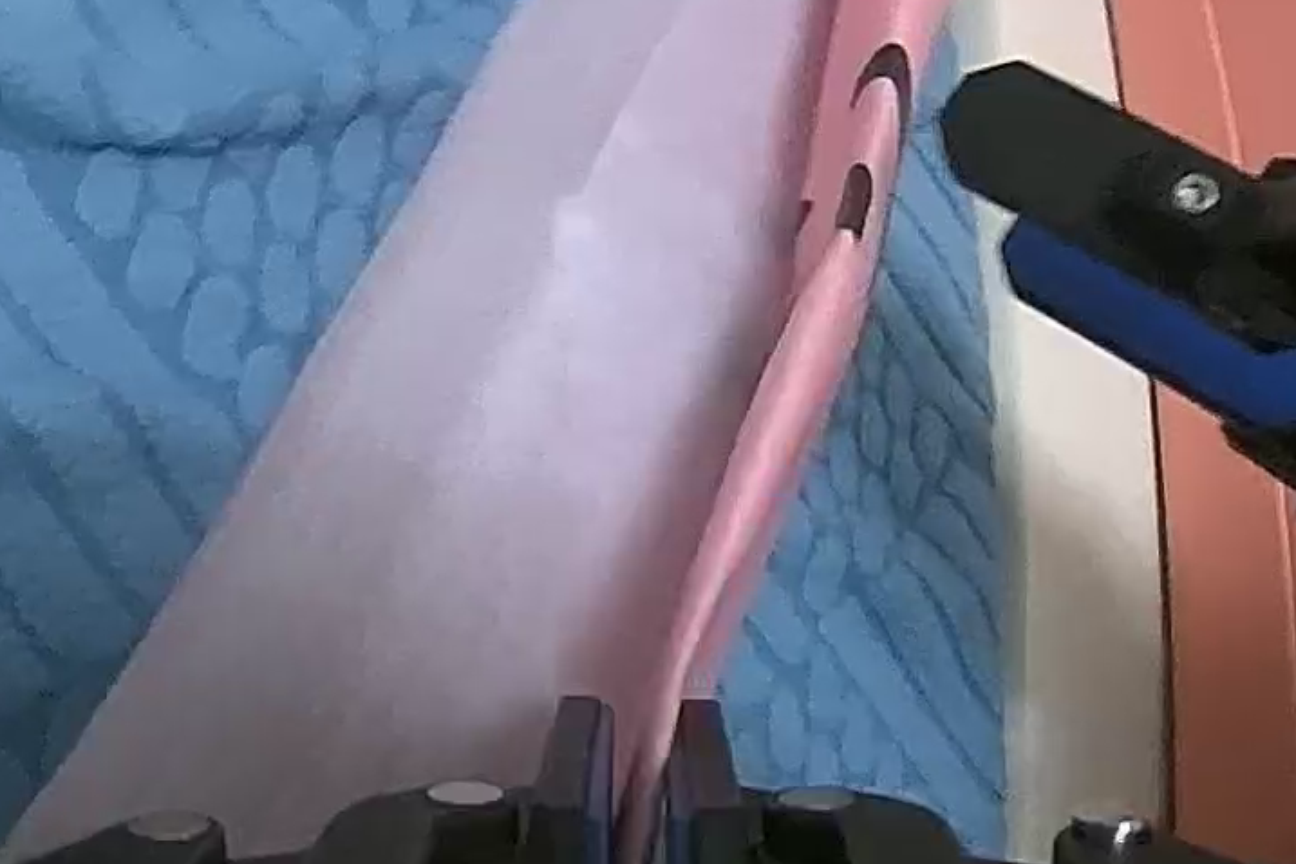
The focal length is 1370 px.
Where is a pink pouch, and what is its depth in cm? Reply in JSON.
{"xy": [526, 469], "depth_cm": 17.6}
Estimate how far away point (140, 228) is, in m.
0.168
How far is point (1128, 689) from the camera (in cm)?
29.5
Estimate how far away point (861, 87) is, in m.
0.205
